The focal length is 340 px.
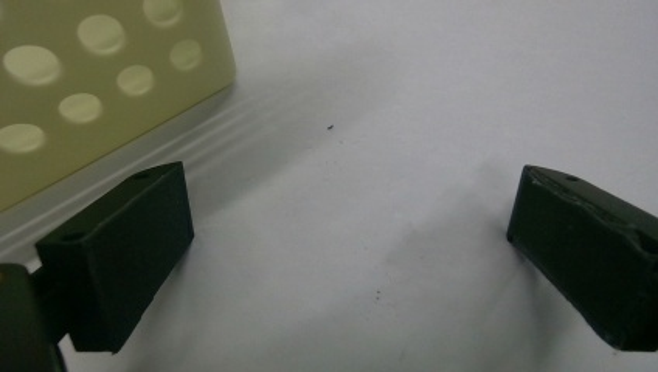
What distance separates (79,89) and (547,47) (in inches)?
6.16

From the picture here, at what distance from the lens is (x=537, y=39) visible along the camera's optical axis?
0.13m

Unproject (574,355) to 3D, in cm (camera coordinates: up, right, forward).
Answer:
(-4.3, 6.2, 8.5)

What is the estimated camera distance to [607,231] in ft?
0.19

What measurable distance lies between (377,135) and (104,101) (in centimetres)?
7.9

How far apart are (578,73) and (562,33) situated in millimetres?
21

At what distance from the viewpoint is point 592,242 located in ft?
0.20

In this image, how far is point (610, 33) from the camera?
0.13m

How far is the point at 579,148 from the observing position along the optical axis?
0.361 ft

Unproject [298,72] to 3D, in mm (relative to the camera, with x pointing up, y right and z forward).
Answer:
(41, -11, 121)

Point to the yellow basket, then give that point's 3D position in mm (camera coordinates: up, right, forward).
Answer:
(93,86), at (26, -60, 85)

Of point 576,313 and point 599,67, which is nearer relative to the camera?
point 576,313

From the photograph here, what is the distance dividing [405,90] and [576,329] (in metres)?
0.09

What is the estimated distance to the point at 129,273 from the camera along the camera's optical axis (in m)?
0.07

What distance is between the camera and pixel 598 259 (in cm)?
6.0

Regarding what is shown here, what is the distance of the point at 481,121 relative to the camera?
11.4 cm

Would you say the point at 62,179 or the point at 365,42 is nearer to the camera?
the point at 62,179
